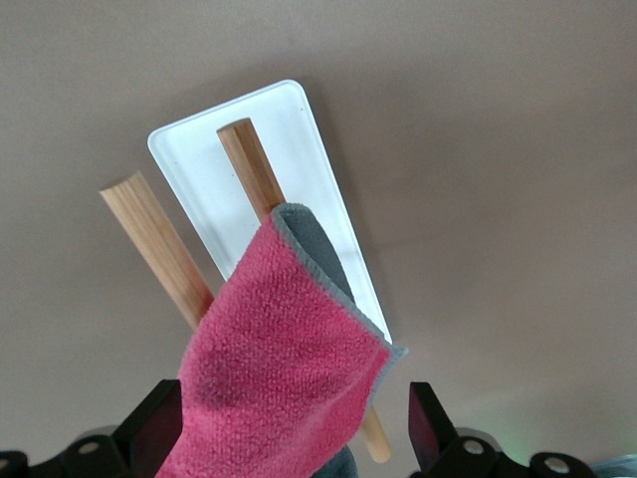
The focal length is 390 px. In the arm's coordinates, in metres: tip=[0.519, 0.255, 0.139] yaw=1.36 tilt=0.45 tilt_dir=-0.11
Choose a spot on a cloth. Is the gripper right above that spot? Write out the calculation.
Cloth: pixel (284, 373)
Where the gripper would land: (297, 389)
Error right in the picture ≈ -0.005 m
Error up in the picture ≈ 0.014 m
Picture right, in the arm's axes = (cos(yaw), sin(yaw)) = (cos(1.36), sin(1.36)) = (0.209, 0.978)
Picture up, in the arm's axes = (-sin(yaw), cos(yaw)) = (-0.978, 0.209)
Move = error right × picture right + error up × picture up = -0.005 × (0.209, 0.978) + 0.014 × (-0.978, 0.209) = (-0.015, -0.002) m
New position = tip + move = (0.519, 0.255) + (-0.015, -0.002) = (0.504, 0.253) m
Length of the move = √((-0.015)² + (-0.002)²) = 0.015 m
Lined up (within 0.02 m)? 0.015 < 0.02, so yes
